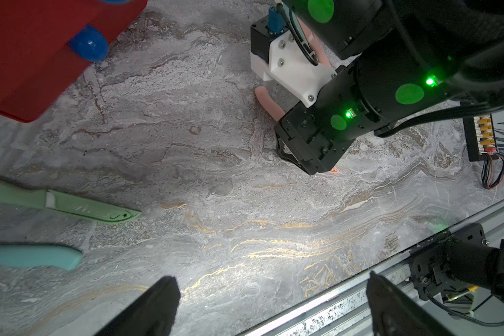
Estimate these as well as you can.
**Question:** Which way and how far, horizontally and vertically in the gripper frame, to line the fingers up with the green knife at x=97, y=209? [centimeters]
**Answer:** 18.9 cm left / 4.4 cm down

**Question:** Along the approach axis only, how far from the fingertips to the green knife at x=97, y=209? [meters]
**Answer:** Around 0.116 m

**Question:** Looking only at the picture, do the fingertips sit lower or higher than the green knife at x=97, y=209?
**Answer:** Lower

